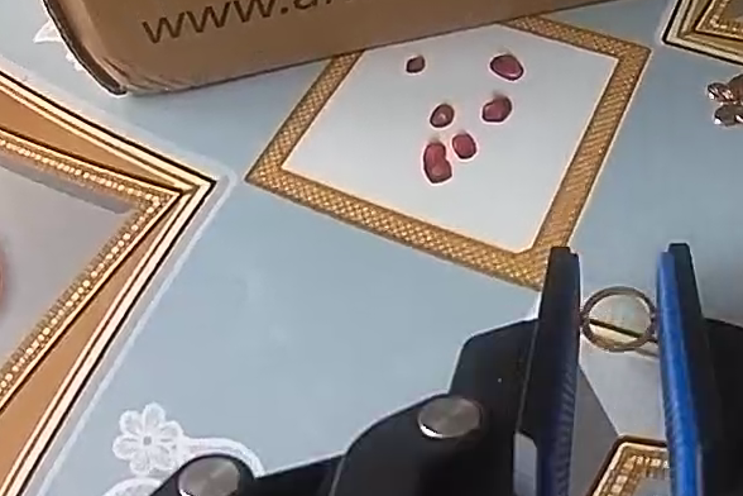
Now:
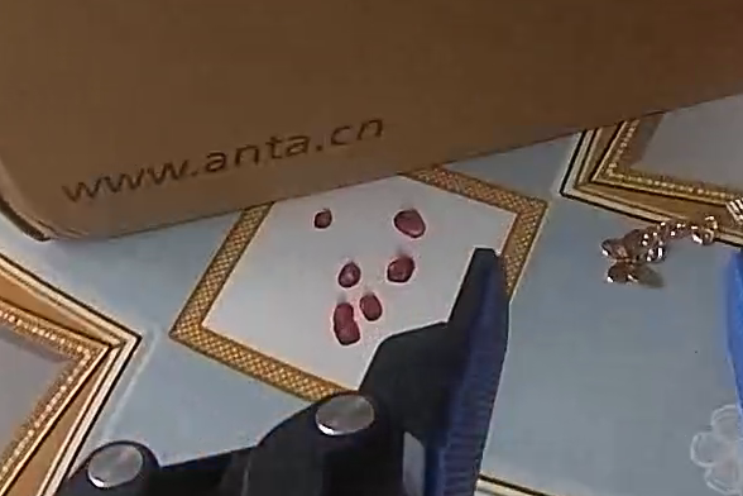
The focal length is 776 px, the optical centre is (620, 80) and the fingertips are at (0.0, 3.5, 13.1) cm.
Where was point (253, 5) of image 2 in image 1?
out of view
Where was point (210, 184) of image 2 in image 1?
[299, 22]
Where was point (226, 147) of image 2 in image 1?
out of view
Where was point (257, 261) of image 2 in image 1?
[344, 103]
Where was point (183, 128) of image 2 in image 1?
out of view
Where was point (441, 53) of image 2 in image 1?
out of view
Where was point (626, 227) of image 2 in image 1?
[731, 72]
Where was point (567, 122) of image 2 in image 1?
out of view
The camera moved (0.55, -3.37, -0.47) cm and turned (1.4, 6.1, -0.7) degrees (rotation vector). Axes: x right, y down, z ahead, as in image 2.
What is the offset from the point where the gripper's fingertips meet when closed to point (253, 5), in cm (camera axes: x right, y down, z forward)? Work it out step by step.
Same point in image 1: out of view, so can't triangulate
Depth: about 13.0 cm
Right of the camera: about -6.7 cm
Down from the camera: about -1.4 cm
Offset = (right, down, depth) - fingertips = (-6.7, -1.4, 13.0) - (0.0, 3.5, 13.1) = (-6.7, -4.9, -0.1) cm
Is that point where the fingertips would close? no
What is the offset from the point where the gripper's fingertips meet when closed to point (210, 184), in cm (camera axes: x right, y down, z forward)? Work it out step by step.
Same point in image 1: (299, 22)
Lens distortion: too large to triangulate
Depth: about 15.9 cm
Right of the camera: about -9.4 cm
Down from the camera: about 2.4 cm
Offset = (right, down, depth) - fingertips = (-9.4, 2.4, 15.9) - (0.0, 3.5, 13.1) = (-9.4, -1.1, 2.8) cm
Is that point where the fingertips would close? no
